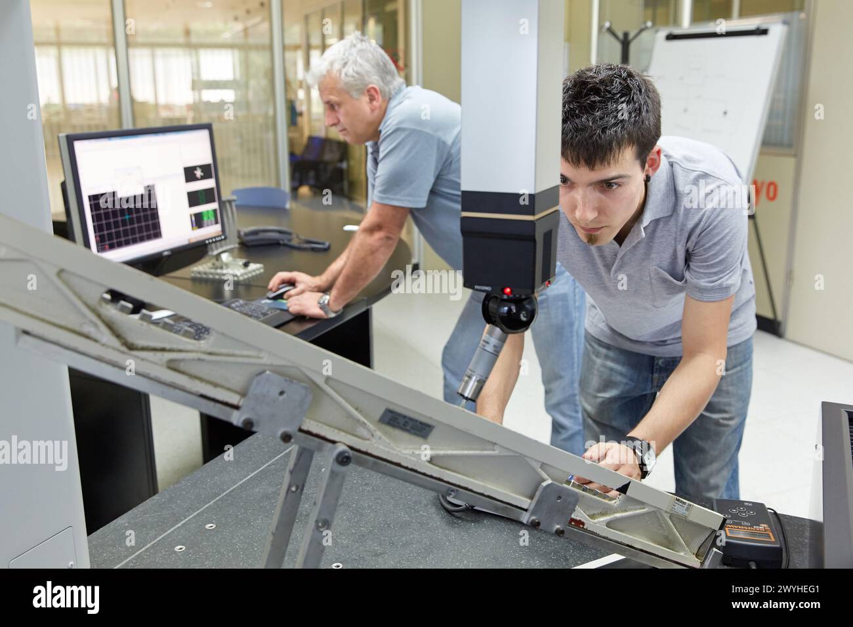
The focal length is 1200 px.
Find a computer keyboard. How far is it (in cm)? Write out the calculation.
Position in the image: (259, 311)
Endpoints: (222, 303), (292, 319)
Size in pixels = √((292 − 222)² + (319 − 303)²) = 72 px
Real size ≈ 16.9 cm
Depth = focal length × real size / size in pixels = 1200 × 16.9 / 72 = 281.7 cm
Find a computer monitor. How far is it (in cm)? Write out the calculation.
Position in the image: (142, 190)
Endpoints: (65, 189), (219, 192)
Size in pixels = √((219 − 65)² + (192 − 189)²) = 154 px
Real size ≈ 38.5 cm
Depth = focal length × real size / size in pixels = 1200 × 38.5 / 154 = 300.0 cm
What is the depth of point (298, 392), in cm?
141.8
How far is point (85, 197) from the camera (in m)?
2.830
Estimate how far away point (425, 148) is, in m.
2.845
